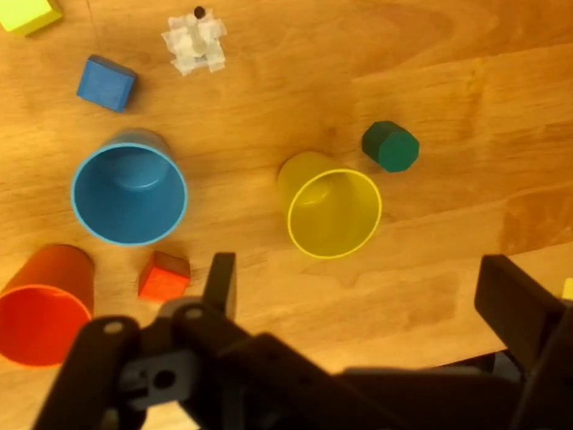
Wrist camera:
Please compare point 211,112 and point 541,368 and say which is nearer to the camera. Use a full sentence. When point 211,112 and point 541,368 are compared by distance to the camera, the closer is point 541,368.
What distance separates point 217,352 from the camera? Give it in mm. Tell me briefly. The depth of point 217,352 is 97 mm.
How far off is point 78,53 from whoever took this picture? Give it in mm. Use a full sentence. The estimated depth of point 78,53 from the camera is 342 mm.
i need the depth for point 283,74
Give it in mm. Tell me briefly. The camera is separated from point 283,74 by 386 mm.
What distance separates point 85,78 from the camera? Give it in mm. Use a full sentence. Seen from the camera, point 85,78 lies at a depth of 323 mm.
Could you tell me how far apart point 78,53 and point 570,414 really are? Give it in mm. Tell me briefly. The straight-line distance between point 78,53 and point 570,414 is 371 mm.
please estimate depth for point 570,414
Give it in mm. Tell me briefly. The camera's distance to point 570,414 comes out to 76 mm.
